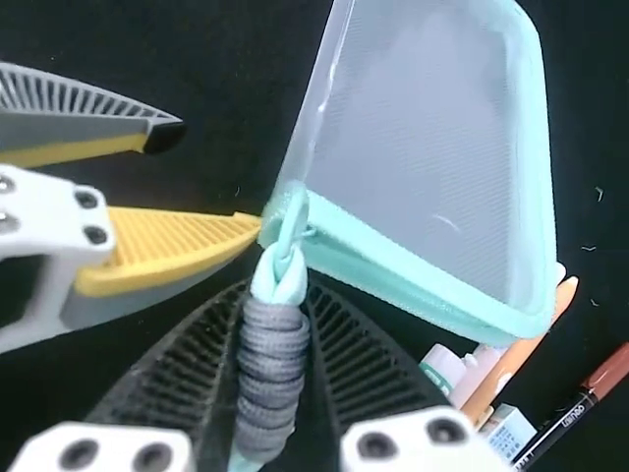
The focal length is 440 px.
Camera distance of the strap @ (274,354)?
I'd estimate 10.8 cm.
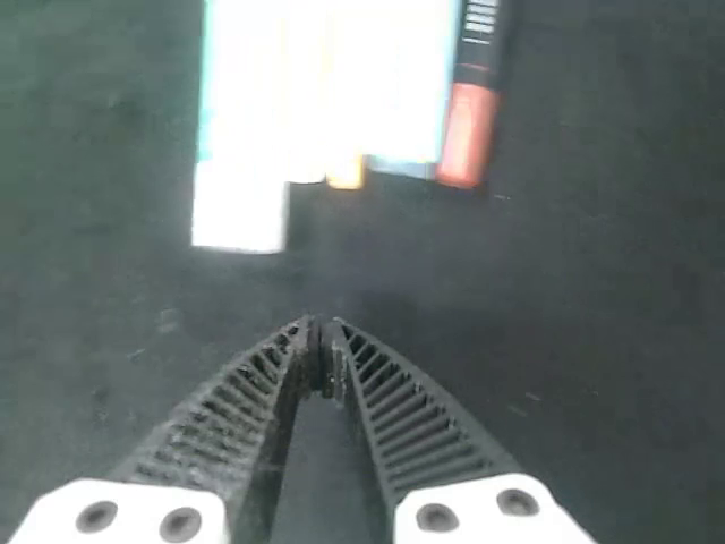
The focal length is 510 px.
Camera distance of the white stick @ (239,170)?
I'd estimate 14.7 cm.
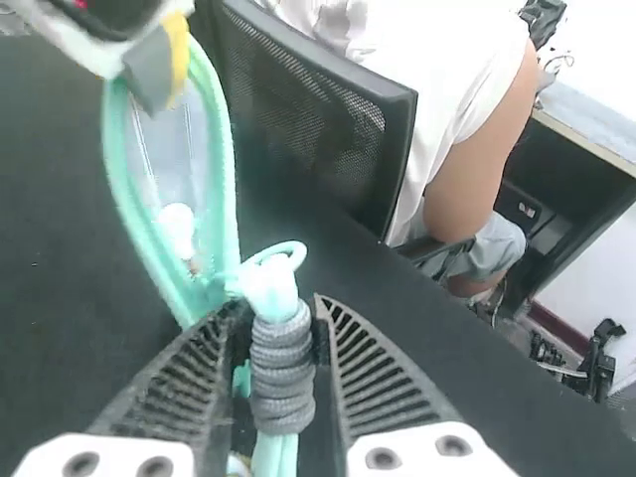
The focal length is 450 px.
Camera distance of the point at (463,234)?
I'd estimate 61.8 cm.
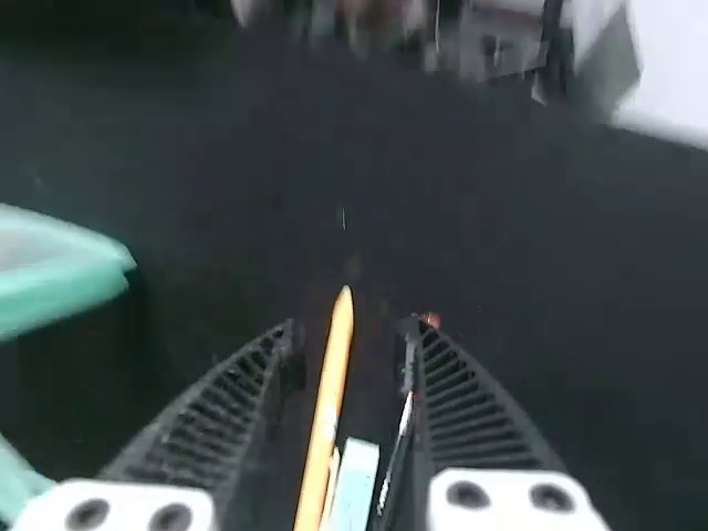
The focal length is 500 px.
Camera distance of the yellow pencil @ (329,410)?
I'd estimate 25.5 cm.
